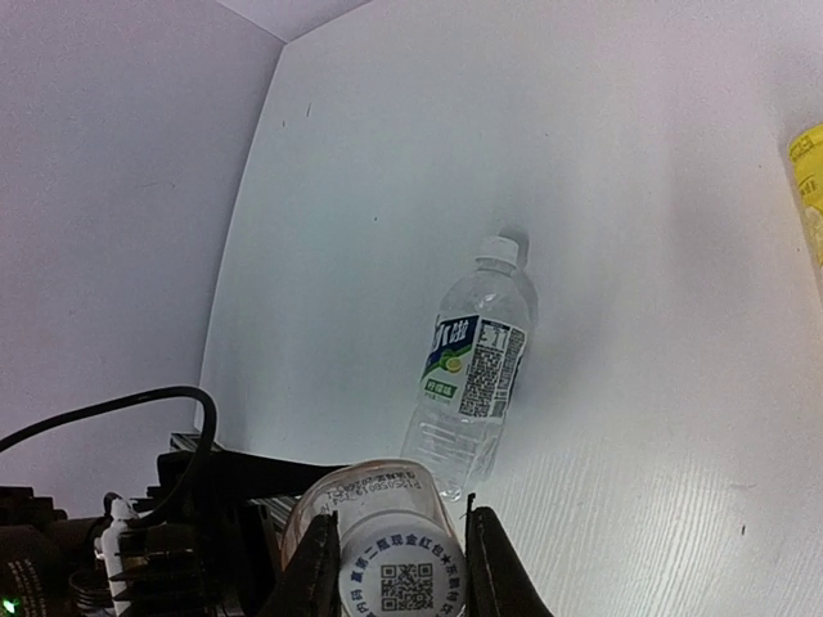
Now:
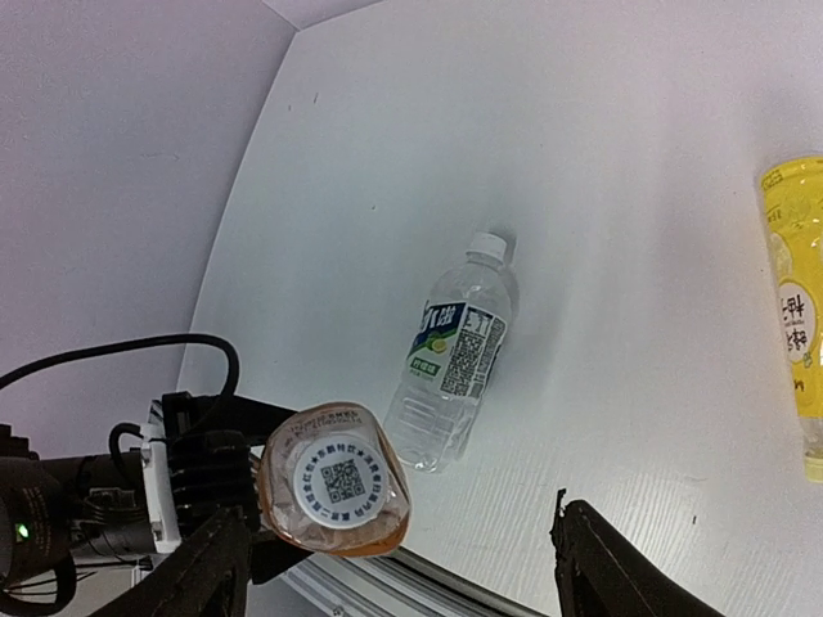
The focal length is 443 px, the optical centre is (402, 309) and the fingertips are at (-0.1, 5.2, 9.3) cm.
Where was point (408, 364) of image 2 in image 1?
[422, 386]
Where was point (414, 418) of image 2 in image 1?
[434, 444]
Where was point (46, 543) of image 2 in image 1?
[41, 615]
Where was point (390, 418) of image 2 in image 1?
[407, 447]
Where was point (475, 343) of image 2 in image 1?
[492, 359]
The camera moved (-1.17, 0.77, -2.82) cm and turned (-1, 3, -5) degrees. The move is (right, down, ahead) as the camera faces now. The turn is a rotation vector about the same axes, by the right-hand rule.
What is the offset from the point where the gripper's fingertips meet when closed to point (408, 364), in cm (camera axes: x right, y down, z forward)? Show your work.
In image 1: (422, 386)
Lens distortion: small
Corrected for the turn = (422, 386) rotated by (1, -3, 5) degrees = (392, 378)
Disparity in x = 392 - 408 = -16 px
Pixels from centre = 392 - 402 = -10 px
Depth = (focal length × move right - pixels from centre × move ahead) / disparity = (443 × (-1.17) - (-10) × (-2.82)) / (-16) = (-518.31 - 28.2) / (-16) = -546.51 / (-16) = 34.2 cm
Right of the camera = (x - centre x) × depth / focal length = (408 - 402) × 34.2 / 443 = 0.5 cm
Down from the camera = (y - centre y) × depth / focal length = (364 - 309) × 34.2 / 443 = 4.2 cm
From the fingertips = (right, down, depth) - fingertips = (0.5, 4.2, 34.2) - (-0.1, 5.2, 9.3) = (0.6, -1.0, 24.9) cm
Between the fingers? no
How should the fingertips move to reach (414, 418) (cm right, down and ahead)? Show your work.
In image 1: (434, 444)
Lens distortion: too large to triangulate
Depth ≈ 33.2 cm
Right of the camera = (x - centre x) × depth / focal length = (414 - 402) × 33.2 / 443 = 0.9 cm
Down from the camera = (y - centre y) × depth / focal length = (418 - 309) × 33.2 / 443 = 8.2 cm
From the fingertips = (right, down, depth) - fingertips = (0.9, 8.2, 33.2) - (-0.1, 5.2, 9.3) = (1.0, 3.0, 23.9) cm
Between the fingers? no
